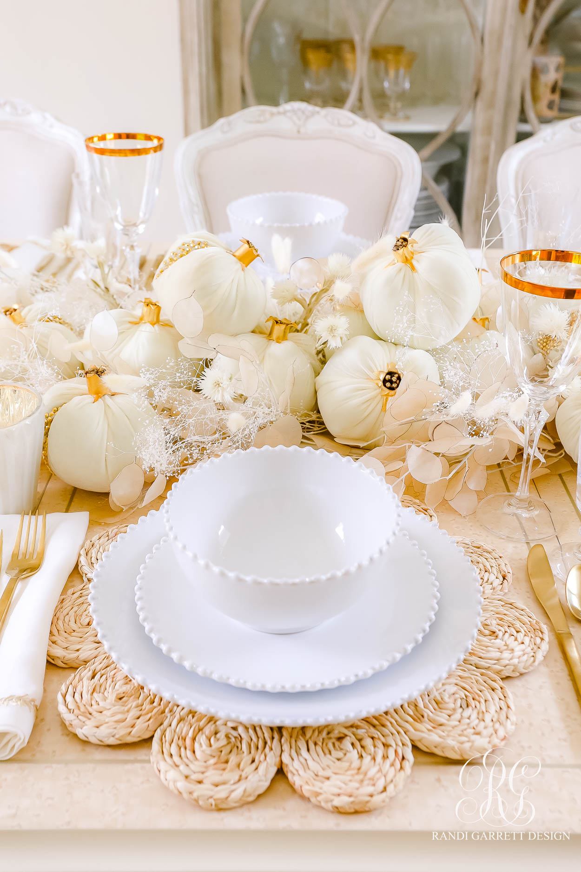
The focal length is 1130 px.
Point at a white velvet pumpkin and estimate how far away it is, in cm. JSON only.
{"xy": [421, 288], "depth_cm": 98.7}
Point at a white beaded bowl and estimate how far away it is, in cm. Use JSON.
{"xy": [282, 534], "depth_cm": 87.7}
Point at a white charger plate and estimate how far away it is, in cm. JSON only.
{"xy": [287, 704], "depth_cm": 71.1}
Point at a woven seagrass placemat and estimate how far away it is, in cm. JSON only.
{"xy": [301, 753], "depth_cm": 71.3}
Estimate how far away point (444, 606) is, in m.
0.79
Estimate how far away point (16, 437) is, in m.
0.90
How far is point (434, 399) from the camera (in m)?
0.95
